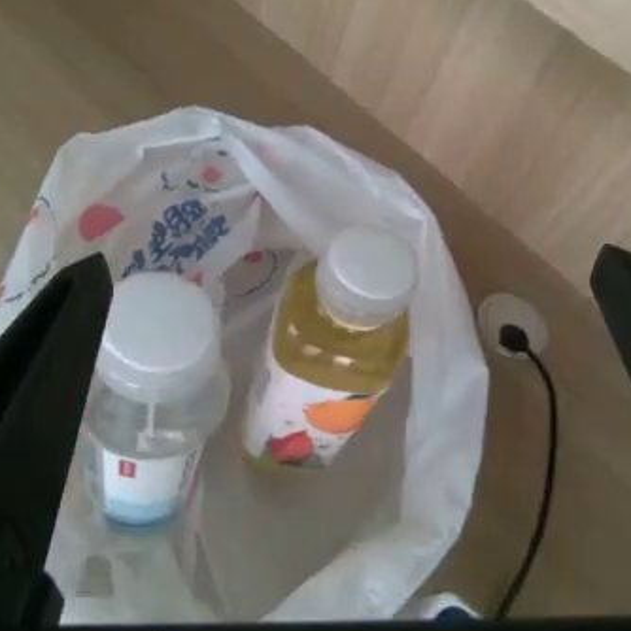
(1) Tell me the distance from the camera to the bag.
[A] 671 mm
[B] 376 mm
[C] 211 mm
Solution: B
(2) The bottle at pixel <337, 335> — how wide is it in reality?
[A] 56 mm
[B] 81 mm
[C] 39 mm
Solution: A
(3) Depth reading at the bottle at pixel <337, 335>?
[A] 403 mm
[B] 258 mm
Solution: B
